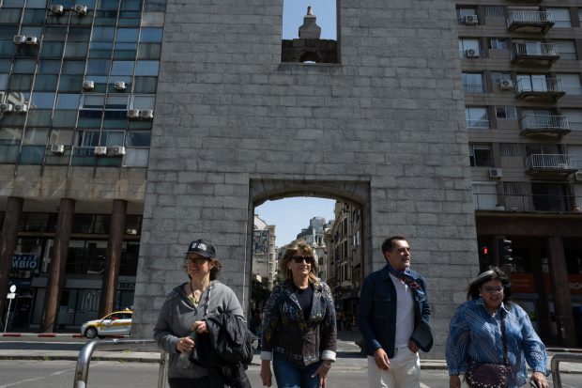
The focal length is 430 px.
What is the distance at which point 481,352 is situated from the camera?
3617 millimetres

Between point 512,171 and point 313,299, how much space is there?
26259mm

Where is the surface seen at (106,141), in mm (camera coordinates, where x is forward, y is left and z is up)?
(25906, 11110, 3166)

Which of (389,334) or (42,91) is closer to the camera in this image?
(389,334)

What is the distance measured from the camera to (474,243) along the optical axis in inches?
512

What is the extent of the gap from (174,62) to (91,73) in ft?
49.6

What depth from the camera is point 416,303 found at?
433cm

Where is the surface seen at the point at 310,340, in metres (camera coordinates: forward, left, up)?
(3.98, -0.18, -1.36)

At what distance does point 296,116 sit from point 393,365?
428 inches

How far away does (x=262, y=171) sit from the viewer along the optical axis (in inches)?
536

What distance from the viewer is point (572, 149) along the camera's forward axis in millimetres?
27016

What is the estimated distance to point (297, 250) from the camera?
4207 mm

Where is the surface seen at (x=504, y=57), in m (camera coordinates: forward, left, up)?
(28.27, -14.03, 8.94)

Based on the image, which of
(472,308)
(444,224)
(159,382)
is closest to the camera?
(472,308)

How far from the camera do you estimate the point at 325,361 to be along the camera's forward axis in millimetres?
4004

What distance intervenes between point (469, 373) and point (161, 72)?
13.5m

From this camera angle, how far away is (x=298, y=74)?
47.6 ft

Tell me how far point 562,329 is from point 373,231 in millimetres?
17130

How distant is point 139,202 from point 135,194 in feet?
3.94

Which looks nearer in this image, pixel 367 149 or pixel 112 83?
pixel 367 149

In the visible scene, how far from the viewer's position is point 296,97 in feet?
46.9

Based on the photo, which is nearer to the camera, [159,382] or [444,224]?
[159,382]

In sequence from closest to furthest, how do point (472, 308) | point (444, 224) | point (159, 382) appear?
1. point (472, 308)
2. point (159, 382)
3. point (444, 224)
